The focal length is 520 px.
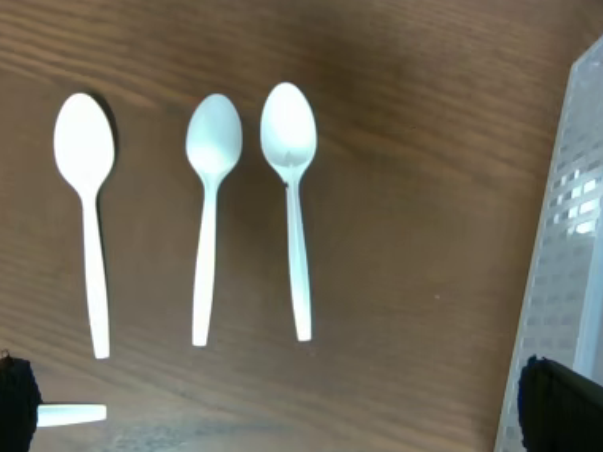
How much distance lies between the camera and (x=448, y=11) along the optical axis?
15.32 inches

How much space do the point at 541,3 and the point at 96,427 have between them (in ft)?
1.431

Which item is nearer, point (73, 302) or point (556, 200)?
point (73, 302)

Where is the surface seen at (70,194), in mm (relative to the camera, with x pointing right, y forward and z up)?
(-152, 329, 21)

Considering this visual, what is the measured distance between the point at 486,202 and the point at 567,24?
0.163 metres

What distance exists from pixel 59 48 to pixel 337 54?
0.197 m

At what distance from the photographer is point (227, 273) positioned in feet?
1.091

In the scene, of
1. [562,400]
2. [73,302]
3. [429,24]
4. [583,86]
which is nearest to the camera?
[562,400]

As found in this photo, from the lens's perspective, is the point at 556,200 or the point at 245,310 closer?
the point at 245,310

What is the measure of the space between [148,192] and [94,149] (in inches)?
1.75

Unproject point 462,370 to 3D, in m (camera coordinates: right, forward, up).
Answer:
(0.102, 0.339, -0.092)

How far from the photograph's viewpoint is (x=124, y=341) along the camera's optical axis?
31.7 cm

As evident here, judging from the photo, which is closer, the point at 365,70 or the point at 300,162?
the point at 300,162

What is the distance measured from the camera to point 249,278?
334 millimetres

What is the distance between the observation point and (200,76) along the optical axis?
0.355m

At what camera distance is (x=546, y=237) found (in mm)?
346

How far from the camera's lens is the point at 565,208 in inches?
13.08

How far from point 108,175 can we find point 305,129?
13.5cm

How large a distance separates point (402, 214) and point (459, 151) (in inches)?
2.52

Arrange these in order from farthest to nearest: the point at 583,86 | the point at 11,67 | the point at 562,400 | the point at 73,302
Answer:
the point at 583,86 > the point at 11,67 > the point at 73,302 > the point at 562,400

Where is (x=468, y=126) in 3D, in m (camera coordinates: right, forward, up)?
(0.119, 0.373, 0.072)

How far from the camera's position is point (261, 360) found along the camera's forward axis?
325mm

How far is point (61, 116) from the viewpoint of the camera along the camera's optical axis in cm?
32.7
